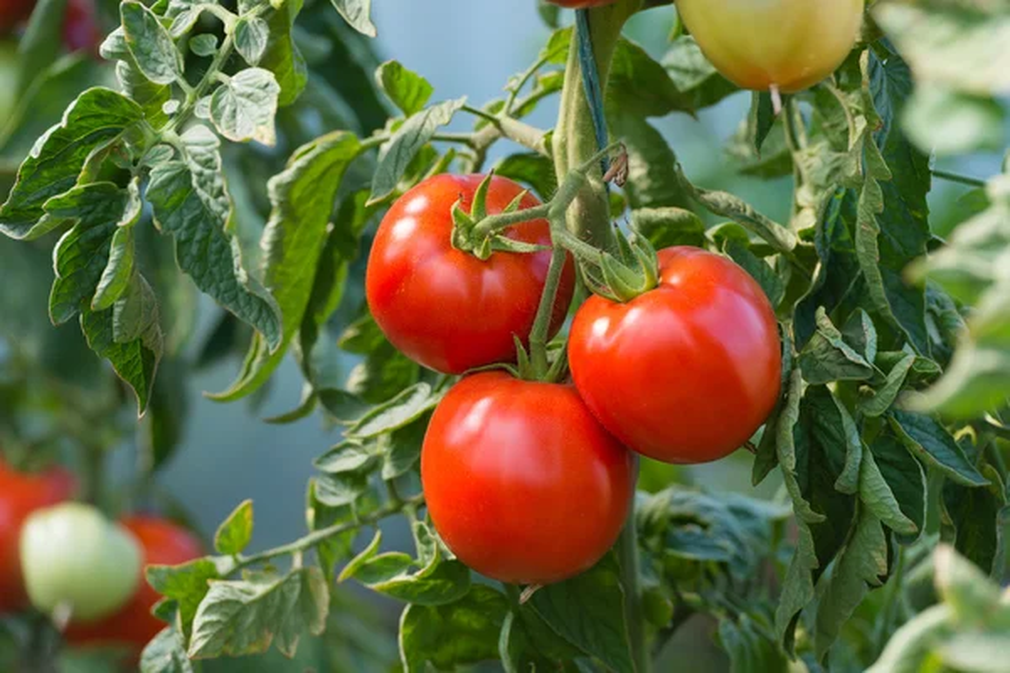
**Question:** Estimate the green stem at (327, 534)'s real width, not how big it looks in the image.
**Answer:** 0.4 centimetres

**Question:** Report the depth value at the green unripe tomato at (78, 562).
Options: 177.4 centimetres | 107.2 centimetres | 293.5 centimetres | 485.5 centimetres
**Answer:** 107.2 centimetres

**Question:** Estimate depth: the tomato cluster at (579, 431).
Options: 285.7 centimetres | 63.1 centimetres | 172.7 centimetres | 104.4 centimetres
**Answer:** 63.1 centimetres

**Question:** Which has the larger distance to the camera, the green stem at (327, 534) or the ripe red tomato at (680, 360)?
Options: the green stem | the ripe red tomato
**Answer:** the green stem

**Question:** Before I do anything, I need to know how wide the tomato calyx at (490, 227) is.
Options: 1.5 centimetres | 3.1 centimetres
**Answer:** 3.1 centimetres

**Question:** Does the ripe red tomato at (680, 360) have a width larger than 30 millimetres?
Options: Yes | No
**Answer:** Yes

